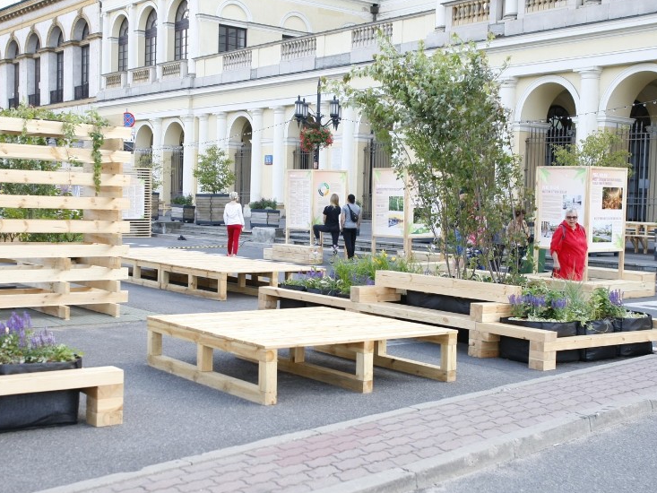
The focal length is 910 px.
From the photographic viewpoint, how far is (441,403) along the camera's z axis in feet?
23.8

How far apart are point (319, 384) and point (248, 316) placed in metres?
1.07

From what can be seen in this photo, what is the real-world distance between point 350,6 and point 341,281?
36.7 metres

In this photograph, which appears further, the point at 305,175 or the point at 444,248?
the point at 305,175

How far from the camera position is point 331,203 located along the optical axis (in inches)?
922

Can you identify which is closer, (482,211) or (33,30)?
(482,211)

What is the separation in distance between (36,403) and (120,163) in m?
5.73

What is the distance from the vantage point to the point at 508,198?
11146mm

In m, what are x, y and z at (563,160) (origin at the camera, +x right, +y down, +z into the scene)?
(6.04, -2.23, 23.29)

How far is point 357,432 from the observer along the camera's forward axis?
633 centimetres

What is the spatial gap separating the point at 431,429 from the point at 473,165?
508 cm

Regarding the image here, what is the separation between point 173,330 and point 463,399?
2621 mm

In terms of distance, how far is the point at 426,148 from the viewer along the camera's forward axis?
11.2 metres

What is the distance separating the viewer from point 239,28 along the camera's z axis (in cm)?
4327

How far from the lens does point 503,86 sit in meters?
27.8

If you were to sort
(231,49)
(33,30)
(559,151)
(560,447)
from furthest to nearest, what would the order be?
1. (33,30)
2. (231,49)
3. (559,151)
4. (560,447)

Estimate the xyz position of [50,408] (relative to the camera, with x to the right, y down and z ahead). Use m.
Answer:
(-1.93, 1.12, 6.35)

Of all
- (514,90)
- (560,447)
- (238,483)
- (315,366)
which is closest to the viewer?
(238,483)

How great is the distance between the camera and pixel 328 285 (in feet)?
38.5

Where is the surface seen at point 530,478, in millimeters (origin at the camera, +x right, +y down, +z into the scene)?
(1297, 1490, 5824)

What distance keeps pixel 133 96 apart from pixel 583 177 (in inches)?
1379

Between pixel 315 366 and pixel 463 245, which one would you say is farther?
pixel 463 245

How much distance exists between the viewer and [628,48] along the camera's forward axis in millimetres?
24070
